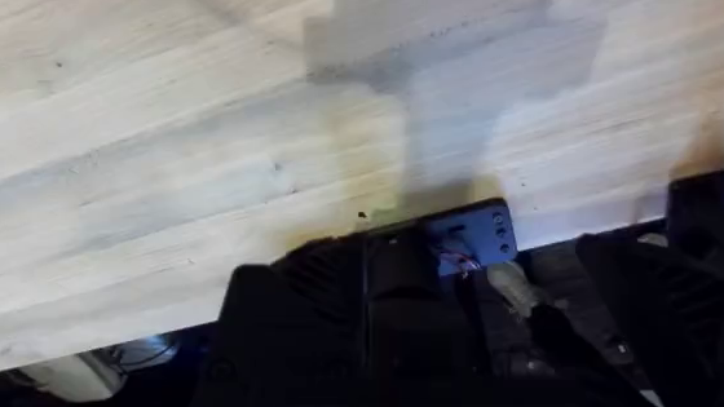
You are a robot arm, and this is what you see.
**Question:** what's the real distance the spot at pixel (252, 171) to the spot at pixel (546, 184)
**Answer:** About 9.3in.

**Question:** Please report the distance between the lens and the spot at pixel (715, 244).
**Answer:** About 13.6in.

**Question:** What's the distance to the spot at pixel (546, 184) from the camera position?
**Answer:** About 15.1in.

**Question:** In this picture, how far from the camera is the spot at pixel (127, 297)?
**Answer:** About 18.9in.

